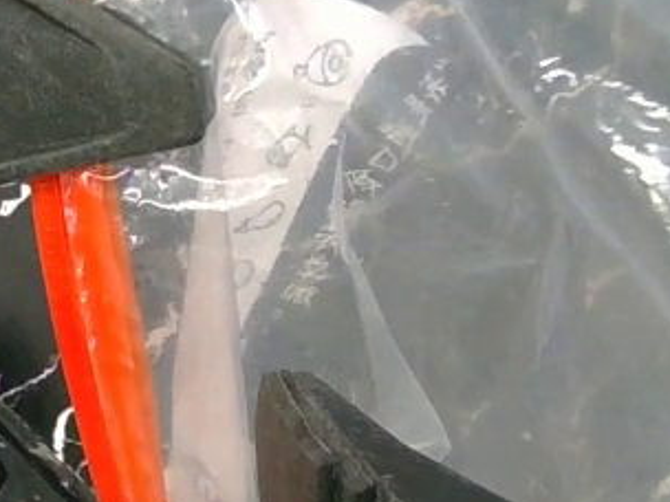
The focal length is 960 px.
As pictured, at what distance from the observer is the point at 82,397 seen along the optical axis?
170 millimetres

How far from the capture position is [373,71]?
1.324 ft

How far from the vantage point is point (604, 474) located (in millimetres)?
360

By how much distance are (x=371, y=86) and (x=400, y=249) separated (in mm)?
69

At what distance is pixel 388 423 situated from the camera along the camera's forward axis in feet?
1.251

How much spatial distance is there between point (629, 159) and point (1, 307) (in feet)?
0.901

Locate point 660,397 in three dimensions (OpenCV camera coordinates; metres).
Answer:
(0.110, 0.051, 0.359)

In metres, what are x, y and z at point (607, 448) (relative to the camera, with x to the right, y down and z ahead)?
(0.093, 0.070, 0.361)

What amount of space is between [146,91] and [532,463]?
0.861 feet

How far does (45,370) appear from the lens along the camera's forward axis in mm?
424

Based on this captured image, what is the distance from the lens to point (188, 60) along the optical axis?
0.147 m

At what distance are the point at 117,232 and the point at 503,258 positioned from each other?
9.40 inches

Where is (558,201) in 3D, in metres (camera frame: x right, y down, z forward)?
(0.080, -0.018, 0.378)

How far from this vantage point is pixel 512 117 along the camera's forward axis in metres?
0.386

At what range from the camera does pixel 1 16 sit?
0.139 meters

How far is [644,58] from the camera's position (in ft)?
1.240

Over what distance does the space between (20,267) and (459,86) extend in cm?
21.1
